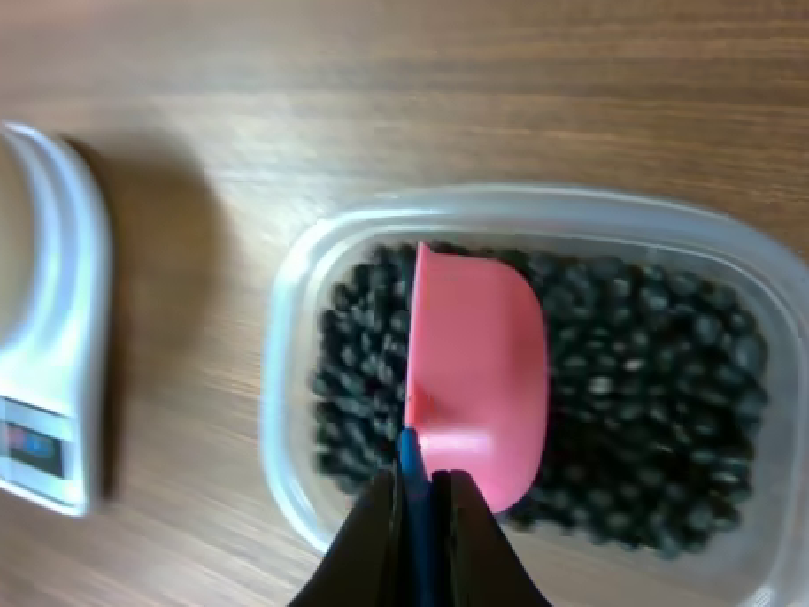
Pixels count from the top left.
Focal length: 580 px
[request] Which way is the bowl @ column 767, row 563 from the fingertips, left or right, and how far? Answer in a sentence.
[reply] My estimate is 0.086 metres right.
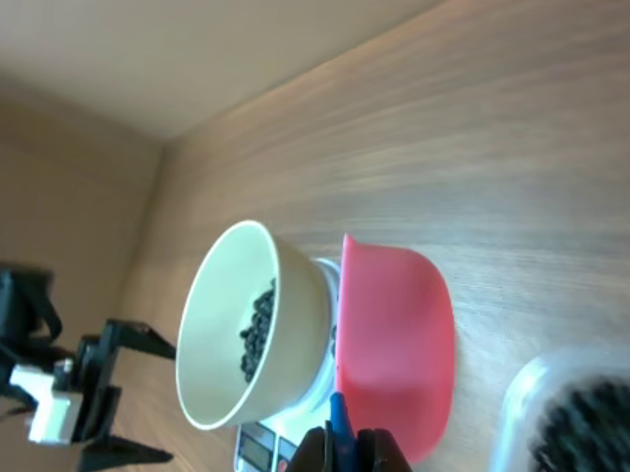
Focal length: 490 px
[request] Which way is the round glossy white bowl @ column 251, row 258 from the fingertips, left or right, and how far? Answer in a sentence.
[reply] My estimate is 0.094 metres left.
